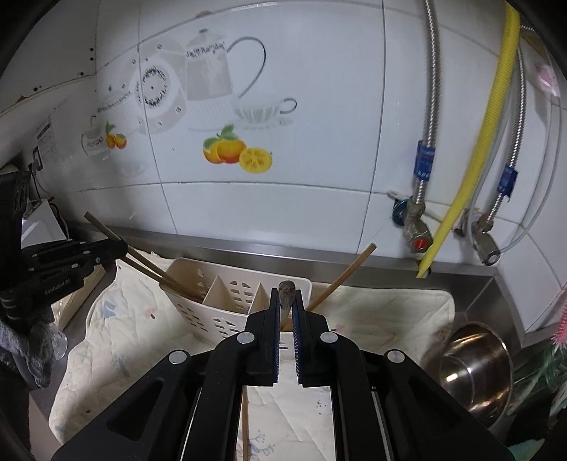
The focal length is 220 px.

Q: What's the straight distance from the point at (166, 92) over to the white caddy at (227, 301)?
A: Just about 12.7 inches.
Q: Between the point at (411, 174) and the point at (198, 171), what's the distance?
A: It comes to 11.8 inches.
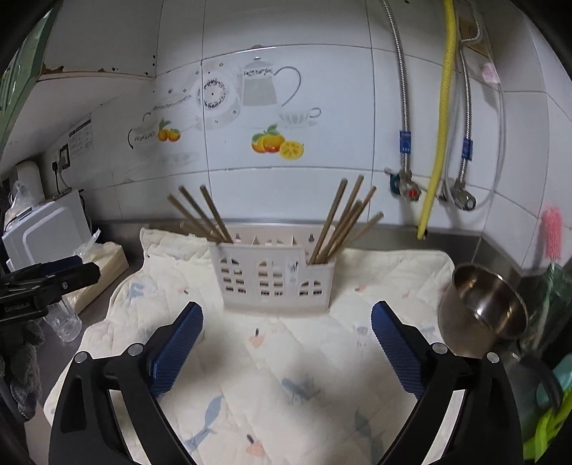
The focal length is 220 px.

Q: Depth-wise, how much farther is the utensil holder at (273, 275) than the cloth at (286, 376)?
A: Looks like 2.9 inches.
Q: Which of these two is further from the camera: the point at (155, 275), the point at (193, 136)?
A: That would be the point at (155, 275).
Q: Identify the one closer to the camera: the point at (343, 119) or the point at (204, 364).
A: It looks like the point at (204, 364) is nearer.
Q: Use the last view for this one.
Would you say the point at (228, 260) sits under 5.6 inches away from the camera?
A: No
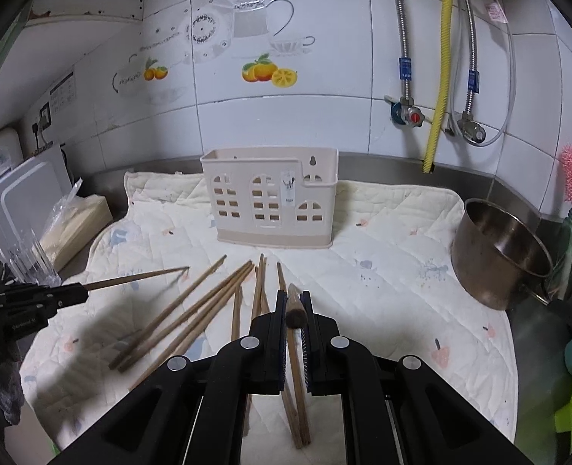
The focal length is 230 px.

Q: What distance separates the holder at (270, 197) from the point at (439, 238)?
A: roughly 12.4 inches
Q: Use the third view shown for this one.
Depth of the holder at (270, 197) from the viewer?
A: Looks like 12.7 inches.
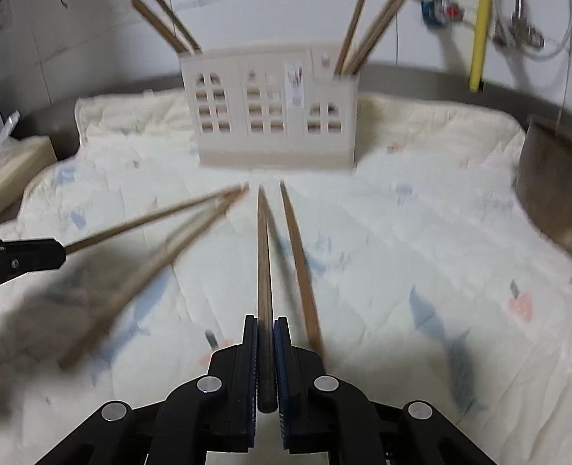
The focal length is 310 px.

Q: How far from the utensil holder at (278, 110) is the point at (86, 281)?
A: Around 9.8 inches, point to point.
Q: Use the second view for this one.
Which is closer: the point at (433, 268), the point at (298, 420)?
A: That would be the point at (298, 420).
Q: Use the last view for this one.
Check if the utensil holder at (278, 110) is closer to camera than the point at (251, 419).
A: No
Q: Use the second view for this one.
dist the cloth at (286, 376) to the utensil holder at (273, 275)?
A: roughly 6.0 inches
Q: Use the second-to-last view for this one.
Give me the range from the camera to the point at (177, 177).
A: 17.0 inches from the camera.
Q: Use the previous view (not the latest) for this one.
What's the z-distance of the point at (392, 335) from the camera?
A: The depth is 8.8 inches.
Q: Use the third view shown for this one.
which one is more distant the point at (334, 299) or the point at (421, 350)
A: It's the point at (334, 299).
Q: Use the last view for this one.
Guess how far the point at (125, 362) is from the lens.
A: 6.2 inches or so.
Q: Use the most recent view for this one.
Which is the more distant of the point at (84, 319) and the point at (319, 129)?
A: Looks like the point at (319, 129).
